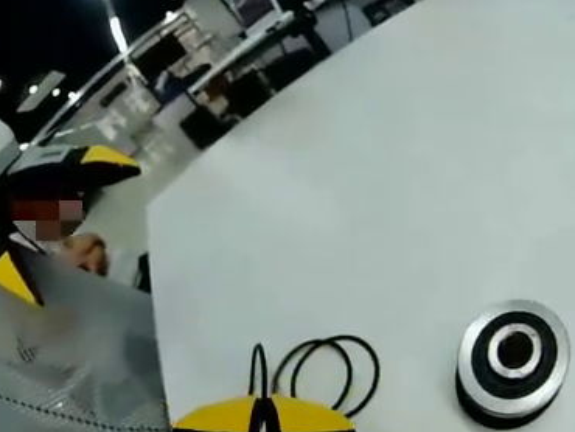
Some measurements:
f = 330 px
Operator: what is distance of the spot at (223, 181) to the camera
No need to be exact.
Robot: Approx. 397mm.
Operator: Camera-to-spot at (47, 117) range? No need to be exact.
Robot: Approx. 3876mm.
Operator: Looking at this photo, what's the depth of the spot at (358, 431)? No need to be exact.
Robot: Approx. 109mm.
